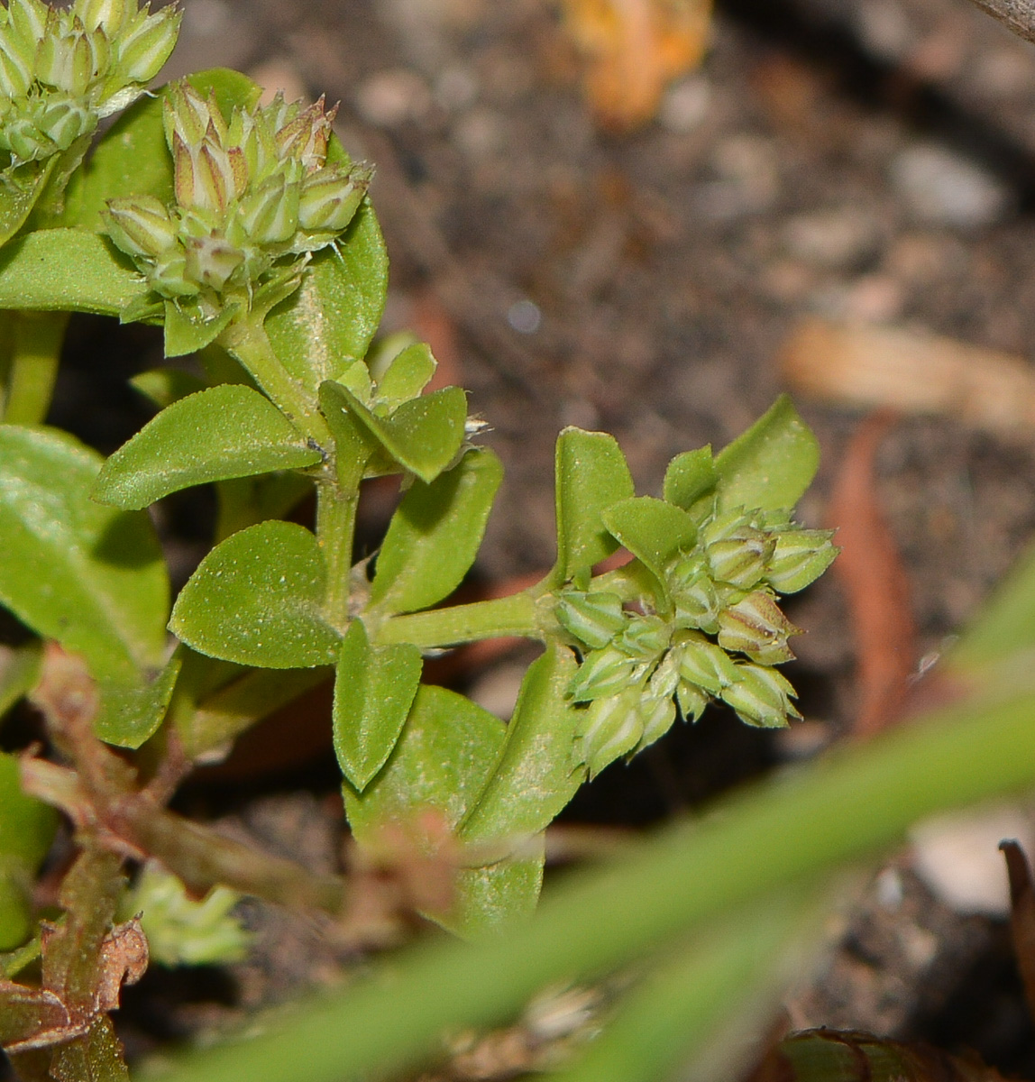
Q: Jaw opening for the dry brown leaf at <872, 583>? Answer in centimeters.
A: 0.3
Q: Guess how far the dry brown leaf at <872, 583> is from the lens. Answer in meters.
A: 0.103
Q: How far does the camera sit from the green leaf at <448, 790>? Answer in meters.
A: 0.075
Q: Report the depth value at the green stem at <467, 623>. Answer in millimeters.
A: 74
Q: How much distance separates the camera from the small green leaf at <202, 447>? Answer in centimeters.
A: 6.9
